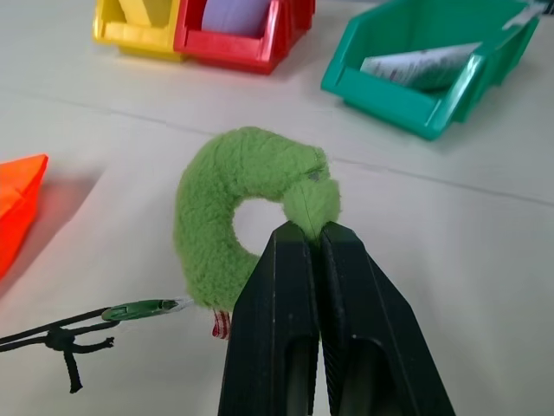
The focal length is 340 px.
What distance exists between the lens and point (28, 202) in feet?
0.806

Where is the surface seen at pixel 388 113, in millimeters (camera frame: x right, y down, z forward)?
(103, -83, 304)

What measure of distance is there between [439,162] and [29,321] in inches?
12.06

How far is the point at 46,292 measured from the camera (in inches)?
8.50

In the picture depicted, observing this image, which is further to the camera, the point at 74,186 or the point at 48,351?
the point at 74,186

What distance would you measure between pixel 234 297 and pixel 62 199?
0.237m

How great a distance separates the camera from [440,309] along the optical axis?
0.631 feet

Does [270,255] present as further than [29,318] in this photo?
No

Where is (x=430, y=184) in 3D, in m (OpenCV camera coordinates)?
(0.120, -0.017, 0.261)

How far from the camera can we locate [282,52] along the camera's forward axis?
403 millimetres

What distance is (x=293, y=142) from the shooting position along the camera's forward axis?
0.105 m

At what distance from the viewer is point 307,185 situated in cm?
9.6

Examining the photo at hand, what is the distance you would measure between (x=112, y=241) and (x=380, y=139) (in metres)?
0.230

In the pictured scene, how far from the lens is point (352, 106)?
33.4 centimetres

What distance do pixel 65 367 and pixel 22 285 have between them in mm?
74

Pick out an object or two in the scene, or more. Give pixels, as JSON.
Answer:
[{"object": "fuzzy green ring", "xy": [233, 220]}]

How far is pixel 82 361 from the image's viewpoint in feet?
0.599

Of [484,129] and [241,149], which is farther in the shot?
[484,129]
